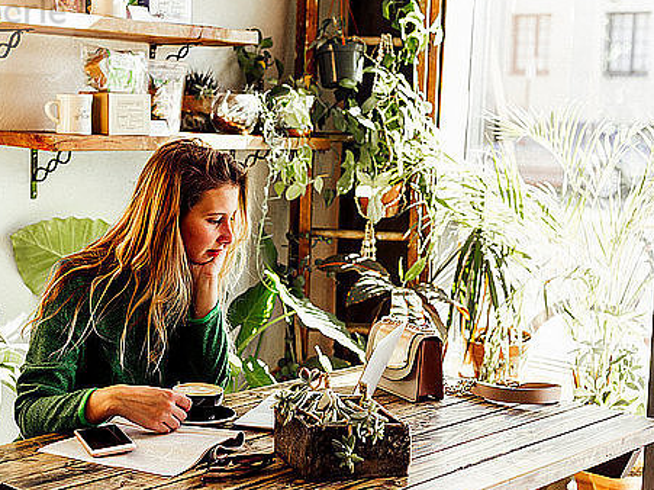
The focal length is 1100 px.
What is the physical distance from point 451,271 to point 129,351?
1821 mm

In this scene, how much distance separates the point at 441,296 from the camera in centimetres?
350

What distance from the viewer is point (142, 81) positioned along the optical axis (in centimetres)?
324

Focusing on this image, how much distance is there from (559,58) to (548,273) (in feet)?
2.35

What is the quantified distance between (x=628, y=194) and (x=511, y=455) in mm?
1574

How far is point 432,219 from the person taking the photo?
12.4ft

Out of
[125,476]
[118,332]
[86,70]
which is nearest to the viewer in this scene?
[125,476]

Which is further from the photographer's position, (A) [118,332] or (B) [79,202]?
(B) [79,202]

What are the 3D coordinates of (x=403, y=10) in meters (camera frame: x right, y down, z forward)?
(0.26, -0.79, 3.73)

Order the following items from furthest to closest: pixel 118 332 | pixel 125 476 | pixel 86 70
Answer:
pixel 86 70 > pixel 118 332 > pixel 125 476

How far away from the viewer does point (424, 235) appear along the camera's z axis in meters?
3.89

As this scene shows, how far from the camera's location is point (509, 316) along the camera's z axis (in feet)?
11.7

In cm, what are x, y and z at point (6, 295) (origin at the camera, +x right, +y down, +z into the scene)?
(-95, 15, 322)

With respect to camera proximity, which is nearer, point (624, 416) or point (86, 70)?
point (624, 416)

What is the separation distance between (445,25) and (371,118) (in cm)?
41

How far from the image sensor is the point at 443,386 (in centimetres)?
256

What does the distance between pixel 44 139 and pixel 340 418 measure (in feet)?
4.66

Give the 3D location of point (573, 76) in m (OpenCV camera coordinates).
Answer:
(0.81, -0.55, 3.65)

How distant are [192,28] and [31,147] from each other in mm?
629

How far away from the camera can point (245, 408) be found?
2.42 metres

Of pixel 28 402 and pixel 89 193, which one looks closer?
pixel 28 402

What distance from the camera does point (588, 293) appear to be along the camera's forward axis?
3.38 meters

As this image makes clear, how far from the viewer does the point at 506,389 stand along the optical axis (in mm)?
2555
